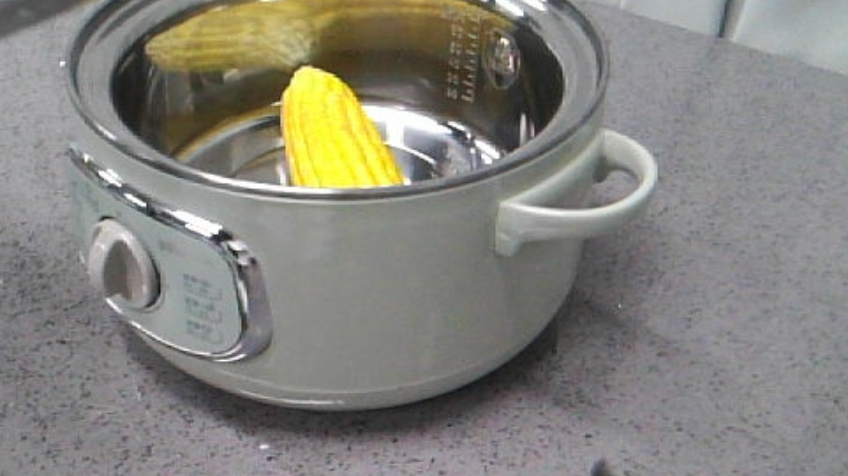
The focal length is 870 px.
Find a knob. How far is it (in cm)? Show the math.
Location: (119, 263)
Edge pixels: (92, 237), (155, 301)
Span in pixels = sqrt((155 - 92)**2 + (301 - 237)**2) = 90 px
Real span ~ 3.6 cm
Depth = focal length * real span / span in pixels = 870 * 3.6 / 90 = 34.8 cm
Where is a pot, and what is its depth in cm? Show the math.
Location: (307, 298)
Edge pixels: (77, 207), (628, 139)
Span in pixels = sqrt((628 - 77)**2 + (207 - 139)**2) = 555 px
Real span ~ 23.1 cm
Depth = focal length * real span / span in pixels = 870 * 23.1 / 555 = 36.2 cm
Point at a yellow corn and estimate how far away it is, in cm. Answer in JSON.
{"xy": [335, 148], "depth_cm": 40.3}
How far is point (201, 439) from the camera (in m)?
0.398
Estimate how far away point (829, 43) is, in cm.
64.8
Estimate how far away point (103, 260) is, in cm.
34.9
